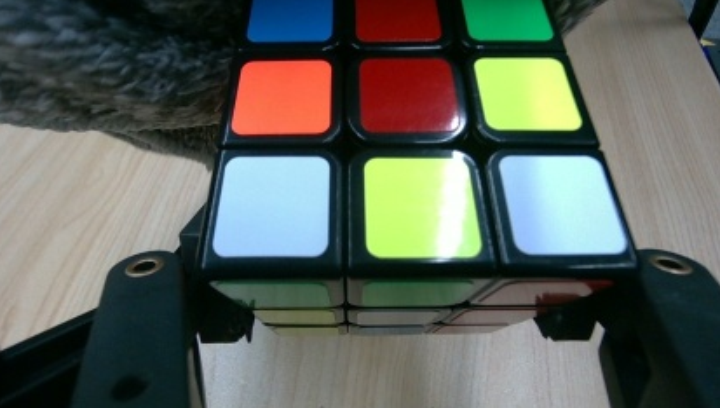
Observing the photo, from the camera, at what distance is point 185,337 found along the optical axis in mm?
59

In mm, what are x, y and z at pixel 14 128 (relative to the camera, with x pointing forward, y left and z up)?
(249, 231, 51)

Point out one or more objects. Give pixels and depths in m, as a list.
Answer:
- cube (414, 168): 0.067 m

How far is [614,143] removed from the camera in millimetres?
206

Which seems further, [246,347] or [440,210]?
[246,347]

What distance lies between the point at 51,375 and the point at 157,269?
0.02 metres

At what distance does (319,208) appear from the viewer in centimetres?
6.4

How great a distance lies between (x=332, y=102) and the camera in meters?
0.07

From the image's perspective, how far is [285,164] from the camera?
67mm

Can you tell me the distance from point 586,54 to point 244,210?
0.27 metres

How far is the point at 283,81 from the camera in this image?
7.3 centimetres

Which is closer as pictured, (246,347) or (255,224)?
(255,224)

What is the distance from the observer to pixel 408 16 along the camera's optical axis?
77 millimetres

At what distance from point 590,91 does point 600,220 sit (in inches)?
8.11

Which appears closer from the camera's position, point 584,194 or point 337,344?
point 584,194

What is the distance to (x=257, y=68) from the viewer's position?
7.4 cm

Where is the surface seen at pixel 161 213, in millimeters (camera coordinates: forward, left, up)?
(204, 108, -5)

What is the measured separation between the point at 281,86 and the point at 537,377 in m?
0.15
